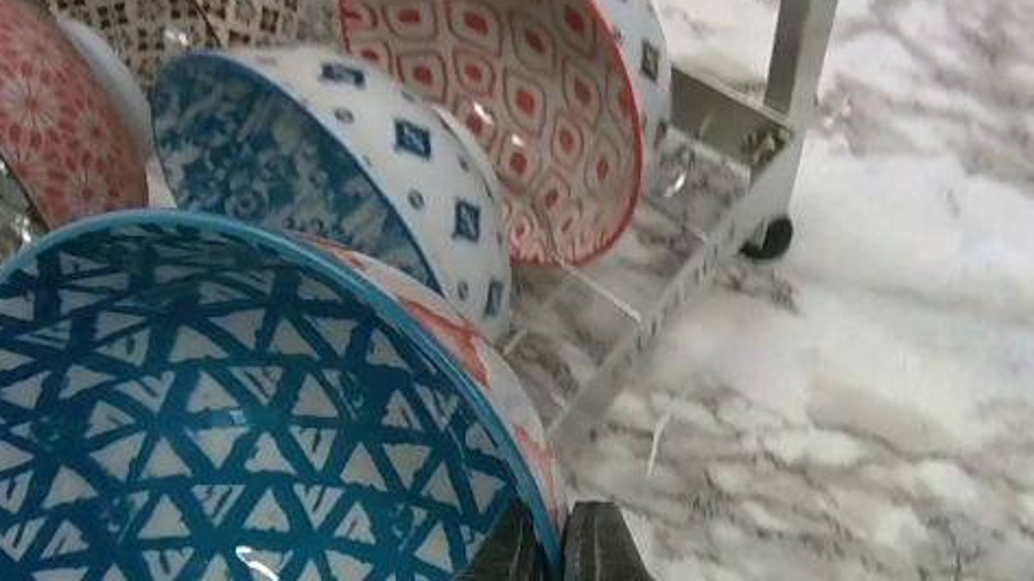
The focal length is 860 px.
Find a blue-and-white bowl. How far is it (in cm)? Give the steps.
Pixel: (259, 121)
Edges: (154, 83), (505, 234)
Size in pixels = √((505 - 154)² + (234 - 83)²) = 382 px
Real size ≈ 9.9 cm
Depth = focal length × real size / size in pixels = 860 × 9.9 / 382 = 22.3 cm
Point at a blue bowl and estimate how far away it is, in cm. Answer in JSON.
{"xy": [215, 455], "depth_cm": 17.6}
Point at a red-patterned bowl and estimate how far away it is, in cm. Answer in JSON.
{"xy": [462, 1], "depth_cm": 27.9}
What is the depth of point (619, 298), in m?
0.333
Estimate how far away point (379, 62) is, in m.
0.279
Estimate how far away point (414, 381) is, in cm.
16.6
